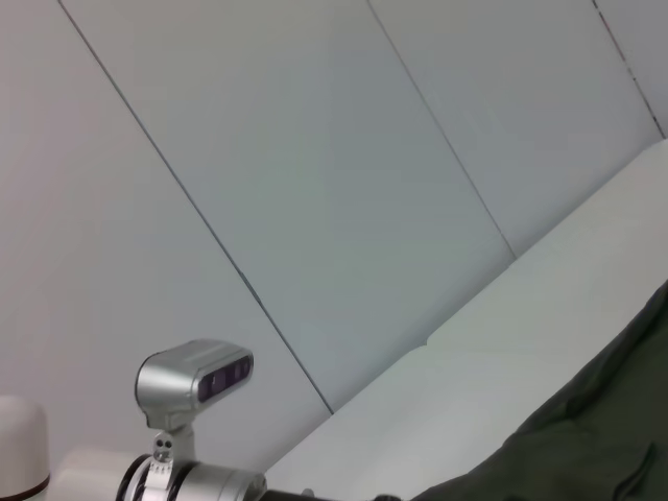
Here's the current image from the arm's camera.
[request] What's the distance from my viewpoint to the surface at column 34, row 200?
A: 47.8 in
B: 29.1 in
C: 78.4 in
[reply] B
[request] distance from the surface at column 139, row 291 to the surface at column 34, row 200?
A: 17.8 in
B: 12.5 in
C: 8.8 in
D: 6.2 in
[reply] D
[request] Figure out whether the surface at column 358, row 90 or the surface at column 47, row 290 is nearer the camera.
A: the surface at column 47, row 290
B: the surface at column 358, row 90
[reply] A
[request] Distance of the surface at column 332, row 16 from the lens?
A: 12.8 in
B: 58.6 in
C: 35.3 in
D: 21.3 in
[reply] C
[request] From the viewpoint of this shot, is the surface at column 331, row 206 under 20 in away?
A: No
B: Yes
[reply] A
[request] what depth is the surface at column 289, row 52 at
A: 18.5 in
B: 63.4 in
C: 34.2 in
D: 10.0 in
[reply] C
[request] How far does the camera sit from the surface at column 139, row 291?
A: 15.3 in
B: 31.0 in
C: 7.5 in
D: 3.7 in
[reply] B
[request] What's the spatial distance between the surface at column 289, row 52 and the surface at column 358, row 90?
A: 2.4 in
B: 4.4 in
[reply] B
